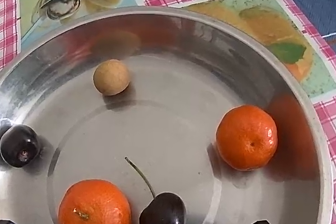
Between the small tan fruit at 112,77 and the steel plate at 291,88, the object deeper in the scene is the small tan fruit.
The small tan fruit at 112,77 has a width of 2.5 cm.
